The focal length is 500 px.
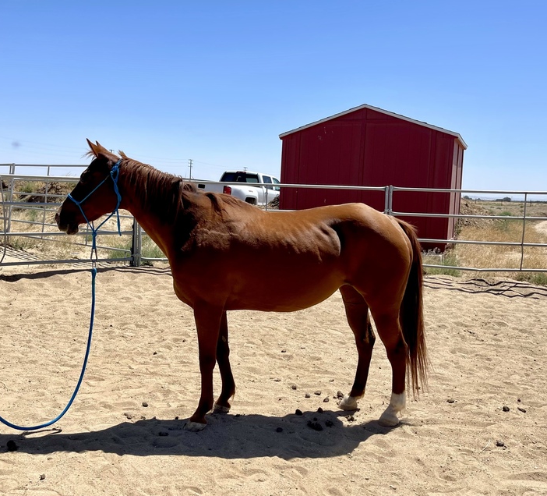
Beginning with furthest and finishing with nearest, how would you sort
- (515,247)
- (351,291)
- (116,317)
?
(515,247)
(116,317)
(351,291)

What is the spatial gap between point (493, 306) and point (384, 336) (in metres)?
3.86

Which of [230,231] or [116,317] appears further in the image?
[116,317]

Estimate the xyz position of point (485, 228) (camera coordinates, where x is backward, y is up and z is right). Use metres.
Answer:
(-17.34, 0.66, 7.30)

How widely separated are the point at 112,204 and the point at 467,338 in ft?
13.7

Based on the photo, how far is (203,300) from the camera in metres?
3.46

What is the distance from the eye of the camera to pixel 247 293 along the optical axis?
11.7 feet

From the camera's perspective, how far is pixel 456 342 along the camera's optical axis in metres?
5.56

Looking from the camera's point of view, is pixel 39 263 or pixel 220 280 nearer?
pixel 220 280

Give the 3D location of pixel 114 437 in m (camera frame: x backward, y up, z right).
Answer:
(-3.26, -1.22, -1.02)

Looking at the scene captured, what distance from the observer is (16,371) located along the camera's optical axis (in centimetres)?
438

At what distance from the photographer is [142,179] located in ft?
11.6

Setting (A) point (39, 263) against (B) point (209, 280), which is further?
(A) point (39, 263)

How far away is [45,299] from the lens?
6563mm

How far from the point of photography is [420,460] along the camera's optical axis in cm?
313

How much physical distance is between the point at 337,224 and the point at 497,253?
369 inches

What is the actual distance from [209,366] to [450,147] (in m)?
11.3

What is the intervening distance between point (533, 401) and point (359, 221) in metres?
2.08

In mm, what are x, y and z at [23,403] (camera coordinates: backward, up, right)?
(-3761, -1149, -1848)

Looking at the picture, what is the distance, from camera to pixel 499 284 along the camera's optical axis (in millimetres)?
8128

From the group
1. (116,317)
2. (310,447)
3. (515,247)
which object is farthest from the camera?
(515,247)

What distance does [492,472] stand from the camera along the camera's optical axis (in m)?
3.02

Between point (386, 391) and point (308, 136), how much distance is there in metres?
11.1
